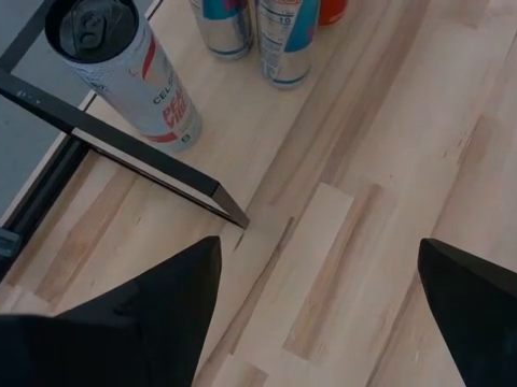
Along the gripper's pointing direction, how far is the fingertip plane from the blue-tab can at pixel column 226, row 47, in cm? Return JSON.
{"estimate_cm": 28.3}

